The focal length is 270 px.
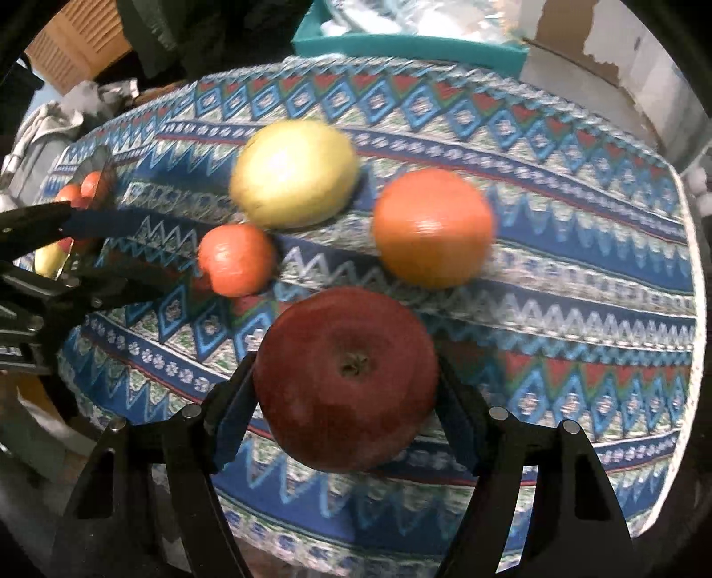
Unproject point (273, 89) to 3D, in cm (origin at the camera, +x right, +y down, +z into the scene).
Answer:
(-6.9, -19.4, 21.1)

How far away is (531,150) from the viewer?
0.166 metres

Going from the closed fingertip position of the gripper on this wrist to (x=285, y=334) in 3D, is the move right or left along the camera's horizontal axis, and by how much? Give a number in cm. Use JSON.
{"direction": "left", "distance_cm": 2.1}

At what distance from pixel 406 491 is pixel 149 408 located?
18.4cm

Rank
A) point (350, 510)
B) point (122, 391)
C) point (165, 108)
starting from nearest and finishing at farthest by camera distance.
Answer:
point (350, 510) → point (122, 391) → point (165, 108)

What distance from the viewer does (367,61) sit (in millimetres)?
186

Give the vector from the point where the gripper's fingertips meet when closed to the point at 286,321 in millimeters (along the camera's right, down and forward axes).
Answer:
(-21, -25, -37)

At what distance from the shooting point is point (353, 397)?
0.071 metres

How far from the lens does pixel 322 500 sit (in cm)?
11.9

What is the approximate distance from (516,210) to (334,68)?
19.9cm

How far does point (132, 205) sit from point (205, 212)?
0.288ft

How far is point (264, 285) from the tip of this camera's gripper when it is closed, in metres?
0.081

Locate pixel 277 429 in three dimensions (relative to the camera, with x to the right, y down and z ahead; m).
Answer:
(-0.022, 0.046, 0.079)

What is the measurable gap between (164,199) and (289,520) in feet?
0.845

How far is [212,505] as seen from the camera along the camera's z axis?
0.133ft

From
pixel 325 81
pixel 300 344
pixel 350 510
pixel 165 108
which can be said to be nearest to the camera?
pixel 300 344

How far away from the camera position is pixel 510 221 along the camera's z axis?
0.163 metres

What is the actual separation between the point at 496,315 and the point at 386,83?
20.2 cm

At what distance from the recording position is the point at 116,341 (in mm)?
161

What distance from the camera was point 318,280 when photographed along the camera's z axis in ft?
0.568

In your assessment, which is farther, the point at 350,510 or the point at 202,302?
the point at 202,302

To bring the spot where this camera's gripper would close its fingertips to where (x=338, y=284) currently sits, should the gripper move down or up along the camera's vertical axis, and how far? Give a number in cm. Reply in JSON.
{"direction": "up", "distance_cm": 3.8}

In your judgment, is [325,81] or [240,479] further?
[325,81]

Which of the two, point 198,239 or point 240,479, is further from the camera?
point 198,239

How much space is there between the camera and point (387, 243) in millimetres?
130

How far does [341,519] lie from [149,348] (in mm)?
177

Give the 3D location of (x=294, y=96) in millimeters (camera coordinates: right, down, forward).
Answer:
(-46, -177, 206)
